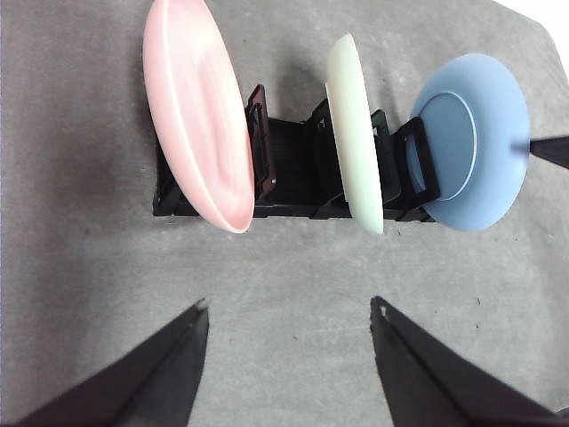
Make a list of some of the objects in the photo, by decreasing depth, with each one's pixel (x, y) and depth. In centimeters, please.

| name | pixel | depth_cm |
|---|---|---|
| blue plate | [473, 111] | 42.0 |
| pink plate | [195, 100] | 34.5 |

